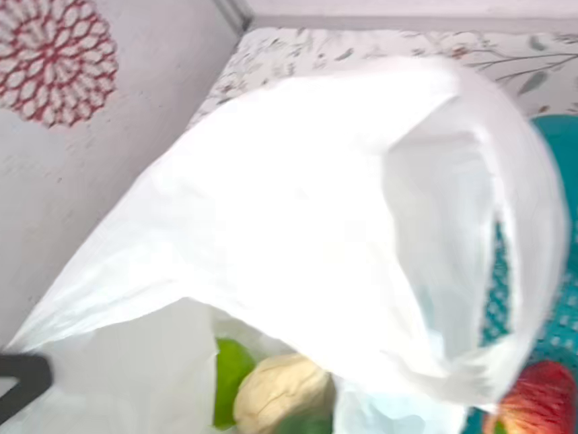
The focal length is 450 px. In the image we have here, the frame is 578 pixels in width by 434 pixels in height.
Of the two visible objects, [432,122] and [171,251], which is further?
[171,251]

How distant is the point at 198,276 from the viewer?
227 millimetres

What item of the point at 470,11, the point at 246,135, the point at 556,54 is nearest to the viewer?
the point at 246,135

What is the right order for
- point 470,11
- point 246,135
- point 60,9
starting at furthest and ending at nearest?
point 60,9 > point 470,11 > point 246,135

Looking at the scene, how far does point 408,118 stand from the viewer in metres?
0.177

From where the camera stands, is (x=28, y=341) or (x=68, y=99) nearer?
(x=28, y=341)

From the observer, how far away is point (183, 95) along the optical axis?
30.46 inches

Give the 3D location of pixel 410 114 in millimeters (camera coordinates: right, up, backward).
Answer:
(48, 37, -177)

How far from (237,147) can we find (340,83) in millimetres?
57

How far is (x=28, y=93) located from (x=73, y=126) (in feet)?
0.202

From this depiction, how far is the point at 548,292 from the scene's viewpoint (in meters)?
0.171

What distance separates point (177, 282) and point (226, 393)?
159mm

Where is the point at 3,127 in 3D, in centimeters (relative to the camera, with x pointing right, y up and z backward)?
(-35.1, 9.9, -62.5)

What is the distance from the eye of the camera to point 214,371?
35.5cm

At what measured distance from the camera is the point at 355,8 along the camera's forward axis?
62.7 cm

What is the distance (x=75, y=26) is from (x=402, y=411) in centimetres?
63.5

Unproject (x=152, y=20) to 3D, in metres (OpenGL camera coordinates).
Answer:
(-0.193, 0.263, -0.721)

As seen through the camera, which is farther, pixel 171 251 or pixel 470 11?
pixel 470 11

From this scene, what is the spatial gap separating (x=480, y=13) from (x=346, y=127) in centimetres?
41.4

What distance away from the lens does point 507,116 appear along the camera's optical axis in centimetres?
18.0

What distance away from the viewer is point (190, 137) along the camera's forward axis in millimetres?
238

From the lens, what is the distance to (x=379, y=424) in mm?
230

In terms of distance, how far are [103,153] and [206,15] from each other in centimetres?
26.1
